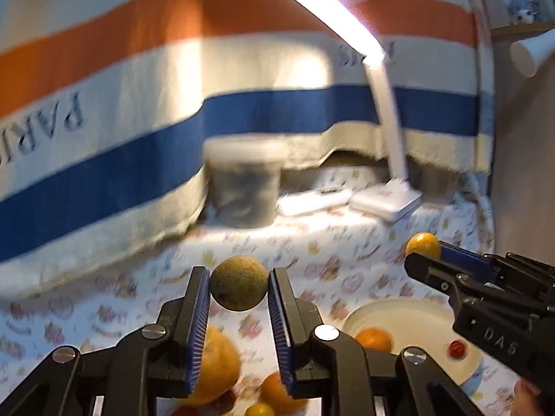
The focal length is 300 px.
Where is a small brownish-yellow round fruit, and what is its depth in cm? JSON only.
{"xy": [240, 278], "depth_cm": 11.3}
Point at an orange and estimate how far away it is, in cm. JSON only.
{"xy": [275, 396], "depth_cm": 23.2}
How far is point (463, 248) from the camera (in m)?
0.41
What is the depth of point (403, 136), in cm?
38.7
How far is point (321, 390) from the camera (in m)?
0.06
